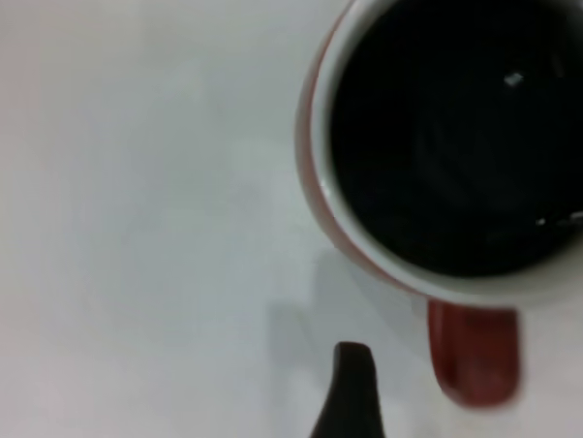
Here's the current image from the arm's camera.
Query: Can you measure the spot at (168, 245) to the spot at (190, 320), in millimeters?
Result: About 34 mm.
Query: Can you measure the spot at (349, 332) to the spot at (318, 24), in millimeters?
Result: About 128 mm.
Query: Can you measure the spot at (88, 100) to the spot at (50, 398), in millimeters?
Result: About 133 mm.
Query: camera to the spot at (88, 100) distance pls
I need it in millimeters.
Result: About 246 mm.
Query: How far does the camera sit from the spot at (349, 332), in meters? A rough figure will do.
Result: About 0.25 m.
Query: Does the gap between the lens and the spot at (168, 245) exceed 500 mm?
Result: No.
